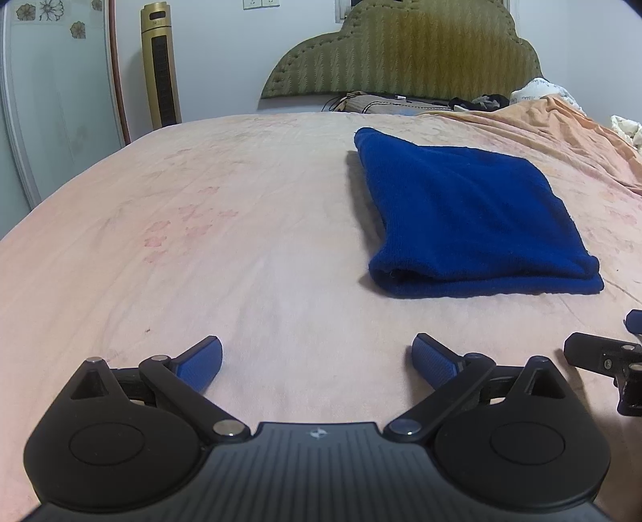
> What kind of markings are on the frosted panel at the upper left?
Flower-like decorations
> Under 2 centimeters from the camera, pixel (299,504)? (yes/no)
no
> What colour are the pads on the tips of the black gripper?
The pads on the gripper tips are dark blue.
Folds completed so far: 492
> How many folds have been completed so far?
492 folds
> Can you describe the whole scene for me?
A black gripper is at the near edge of a bed, with a folded cloth lying on the sheet in front of it. At the far end there is a padded headboard with a few items piled near it. A tall, narrow appliance stands against the pale wall to the left of the headboard.
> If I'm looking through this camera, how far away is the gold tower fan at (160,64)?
approximately 89.6 centimeters
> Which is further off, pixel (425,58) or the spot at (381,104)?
pixel (425,58)
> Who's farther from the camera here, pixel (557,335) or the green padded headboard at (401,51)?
the green padded headboard at (401,51)
